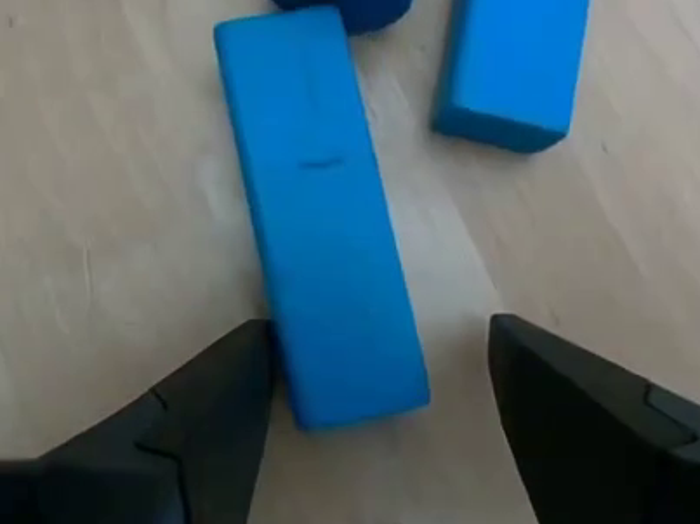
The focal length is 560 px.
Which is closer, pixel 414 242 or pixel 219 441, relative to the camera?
pixel 219 441

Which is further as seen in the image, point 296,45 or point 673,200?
point 673,200

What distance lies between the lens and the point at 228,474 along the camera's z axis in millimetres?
77

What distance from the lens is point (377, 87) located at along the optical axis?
0.114m

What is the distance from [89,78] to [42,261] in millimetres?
36

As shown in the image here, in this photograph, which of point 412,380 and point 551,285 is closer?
point 412,380

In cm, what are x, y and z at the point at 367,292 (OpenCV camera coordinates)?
(0.3, 0.5, 9.6)

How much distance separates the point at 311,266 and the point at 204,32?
54mm

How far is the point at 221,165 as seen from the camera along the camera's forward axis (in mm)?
108

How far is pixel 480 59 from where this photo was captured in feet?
0.333

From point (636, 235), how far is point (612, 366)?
0.150 feet

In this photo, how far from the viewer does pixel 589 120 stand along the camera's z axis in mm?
120

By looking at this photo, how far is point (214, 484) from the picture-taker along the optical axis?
7.1 centimetres

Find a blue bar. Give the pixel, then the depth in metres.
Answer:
(320, 207), 0.096 metres

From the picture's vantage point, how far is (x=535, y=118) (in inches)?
4.02

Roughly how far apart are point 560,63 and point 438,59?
0.024m

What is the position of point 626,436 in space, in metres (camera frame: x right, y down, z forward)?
(0.031, 0.020, 0.066)

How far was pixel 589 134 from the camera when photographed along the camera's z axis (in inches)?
4.72
